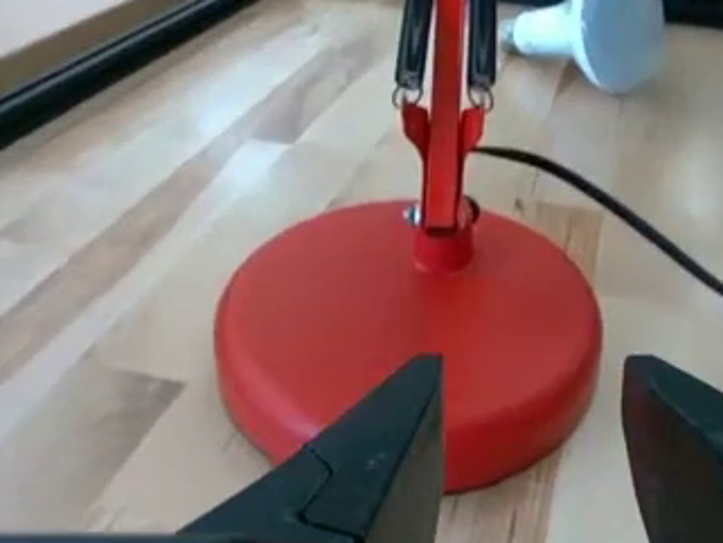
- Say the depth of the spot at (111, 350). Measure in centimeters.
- 30.0 centimeters
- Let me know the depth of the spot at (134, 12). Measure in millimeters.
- 651 millimeters
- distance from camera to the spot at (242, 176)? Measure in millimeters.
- 411 millimeters
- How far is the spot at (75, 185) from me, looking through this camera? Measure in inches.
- 16.0 inches
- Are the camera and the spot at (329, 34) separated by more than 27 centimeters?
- yes
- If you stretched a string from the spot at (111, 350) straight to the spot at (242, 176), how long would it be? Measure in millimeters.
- 142 millimeters
